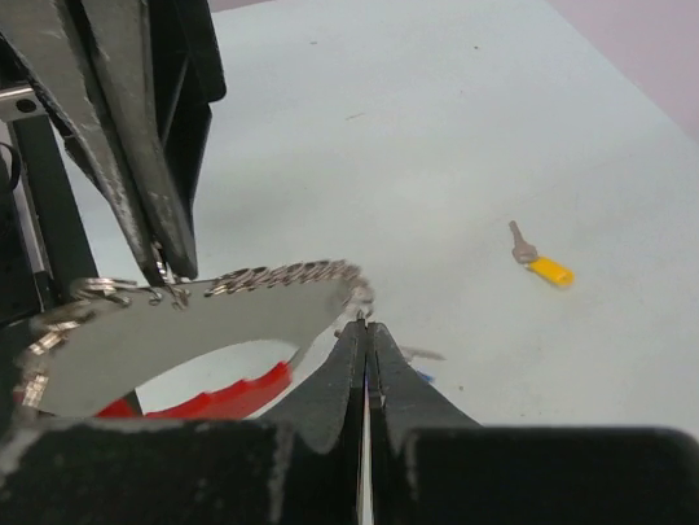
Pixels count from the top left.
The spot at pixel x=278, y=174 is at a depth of 54.2 cm.
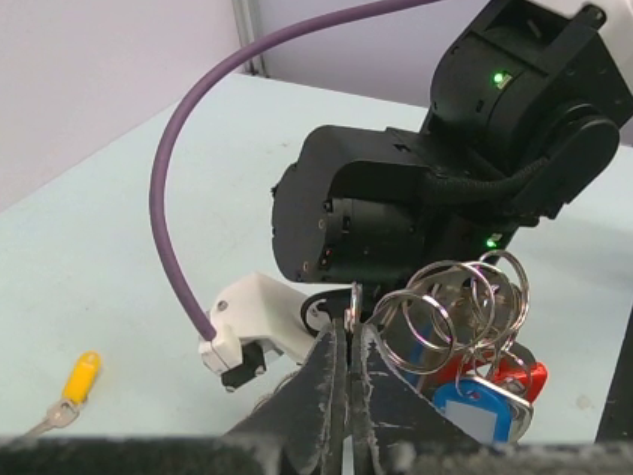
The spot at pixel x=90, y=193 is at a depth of 76.0 cm.
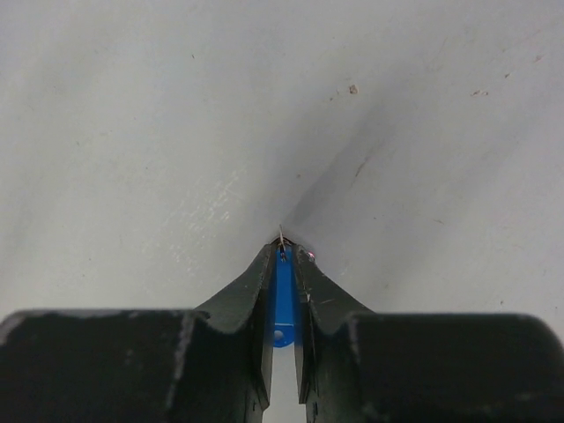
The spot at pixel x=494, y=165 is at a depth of 16.0 cm.
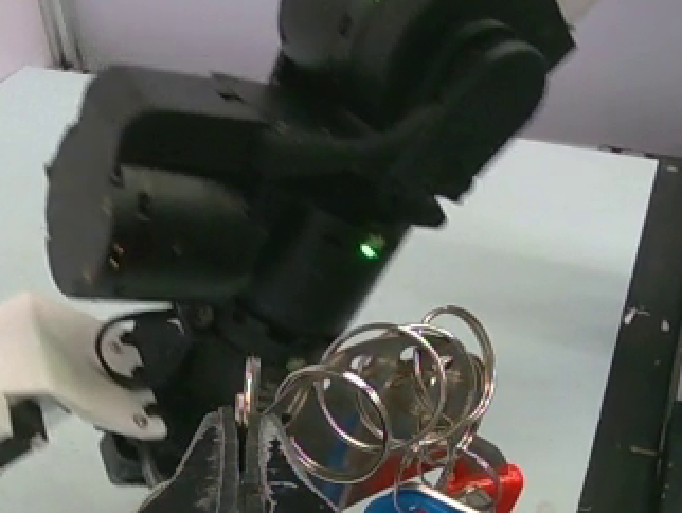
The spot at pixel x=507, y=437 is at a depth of 52.5 cm.
